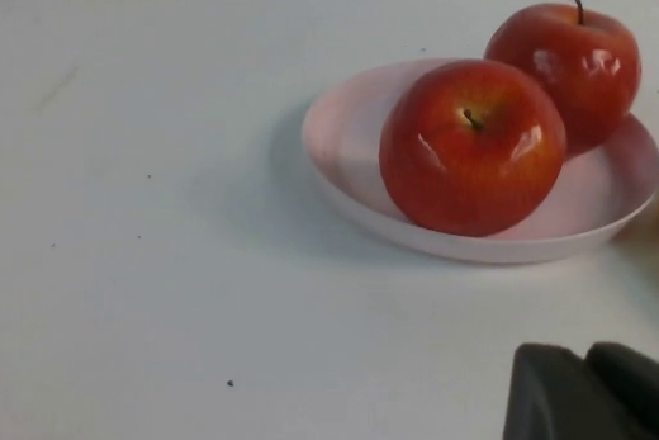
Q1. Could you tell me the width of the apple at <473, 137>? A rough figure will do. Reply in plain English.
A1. Roughly 78 mm.

